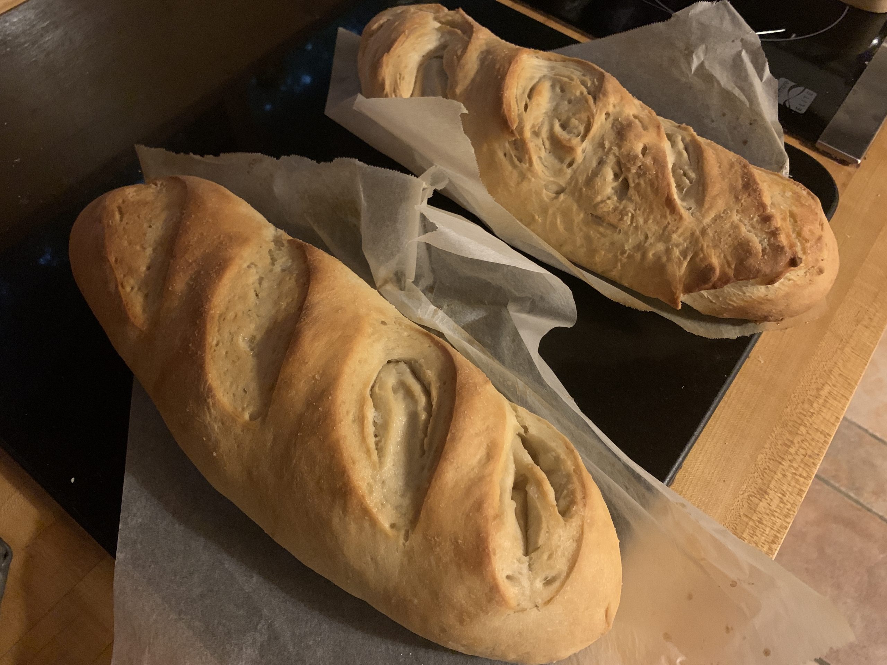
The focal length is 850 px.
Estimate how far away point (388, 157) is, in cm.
62.3
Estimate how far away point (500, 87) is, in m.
0.547
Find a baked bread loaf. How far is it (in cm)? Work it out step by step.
Pixel: (610, 171)
Edges: (366, 29), (823, 295)
Size in the image = √((823 - 366)² + (295 - 29)²) = 529 px
True size ≈ 34.0 cm
Depth = focal length × true size / size in the image = 850 × 34.0 / 529 = 54.6 cm
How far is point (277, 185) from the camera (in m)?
0.558
